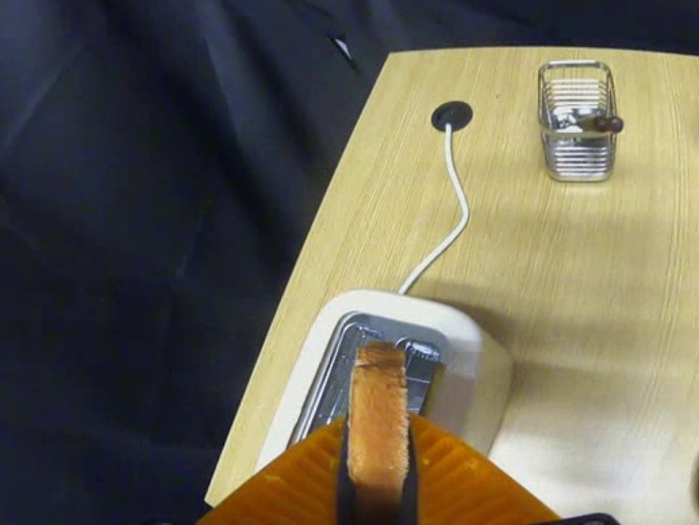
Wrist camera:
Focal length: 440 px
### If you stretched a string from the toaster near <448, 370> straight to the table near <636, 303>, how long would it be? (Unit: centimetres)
22.9 centimeters

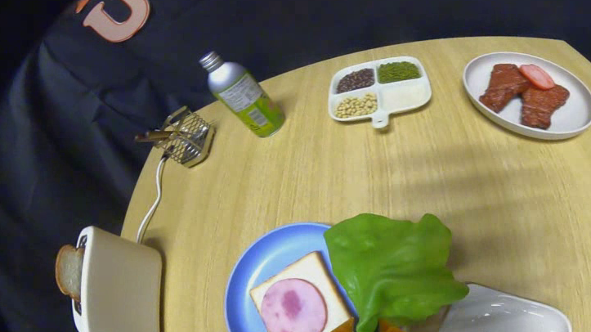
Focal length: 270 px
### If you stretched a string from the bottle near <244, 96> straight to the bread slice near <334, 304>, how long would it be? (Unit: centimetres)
34.0 centimeters

